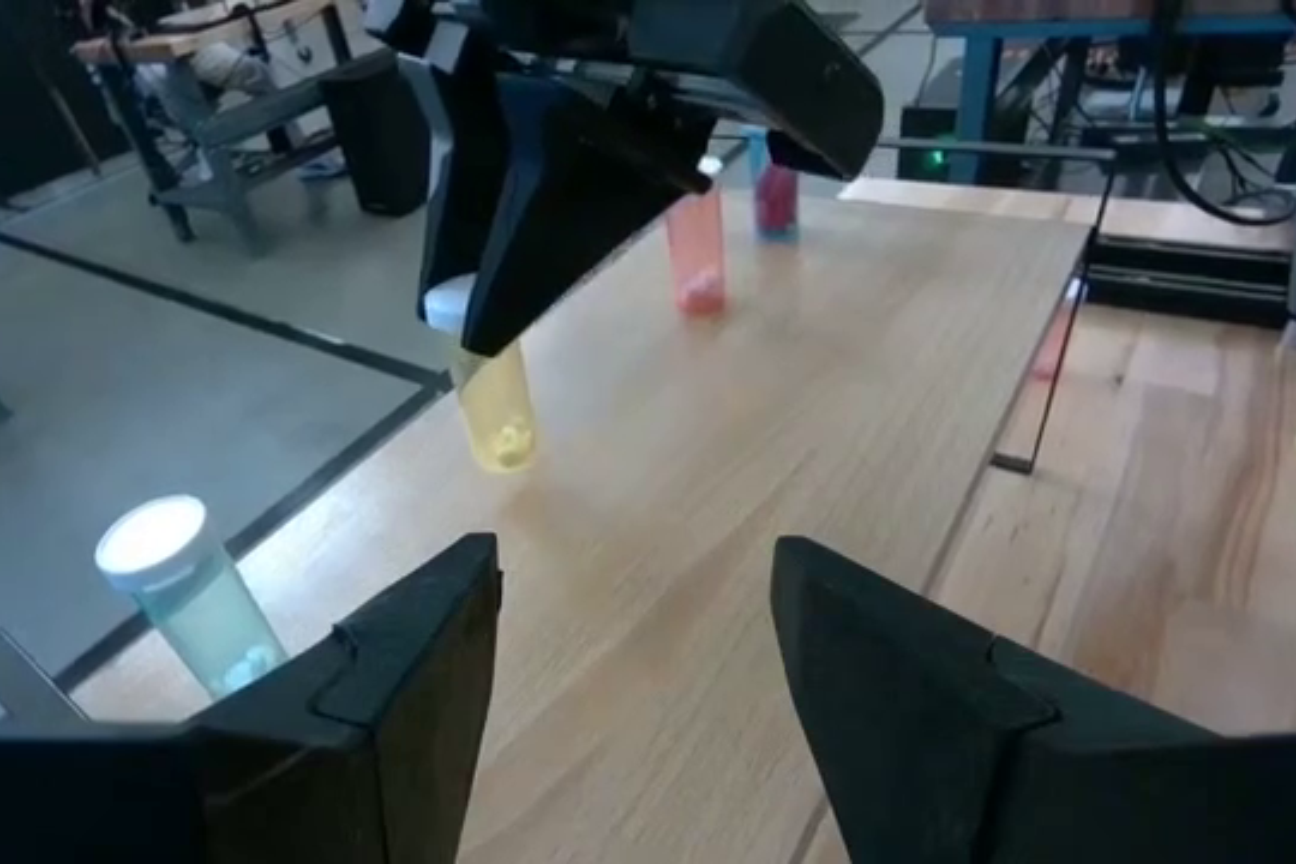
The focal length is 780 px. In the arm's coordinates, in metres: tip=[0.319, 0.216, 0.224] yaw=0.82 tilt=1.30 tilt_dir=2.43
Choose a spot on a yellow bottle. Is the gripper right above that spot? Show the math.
Yellow bottle: pixel (498, 406)
Spot straight below the gripper: below the picture
Error right in the picture ≈ -0.044 m
Error up in the picture ≈ 0.130 m
Picture right, in the arm's axes = (cos(yaw), sin(yaw)) = (cos(0.82), sin(0.82)) = (0.682, 0.731)
Picture up, in the arm's axes = (-sin(yaw), cos(yaw)) = (-0.731, 0.682)
Move = error right × picture right + error up × picture up = -0.044 × (0.682, 0.731) + 0.130 × (-0.731, 0.682) = (-0.125, 0.056) m
Goal = tip + move = (0.319, 0.216) + (-0.125, 0.056) = (0.194, 0.272) m
Length of the move = √((-0.125)² + 0.056²) = 0.137 m
Lined up (within 0.02 m)? 0.137 ≥ 0.02, so no
